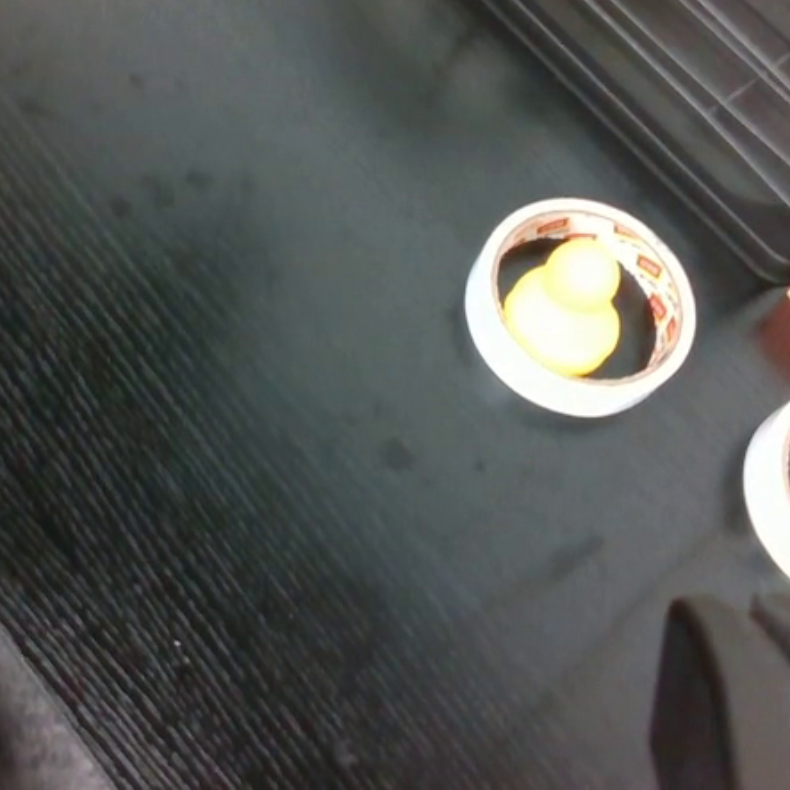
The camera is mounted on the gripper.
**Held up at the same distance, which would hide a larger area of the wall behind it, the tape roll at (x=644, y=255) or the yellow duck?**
The tape roll

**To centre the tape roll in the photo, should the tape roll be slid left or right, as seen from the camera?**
Left

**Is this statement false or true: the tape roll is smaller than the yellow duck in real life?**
False

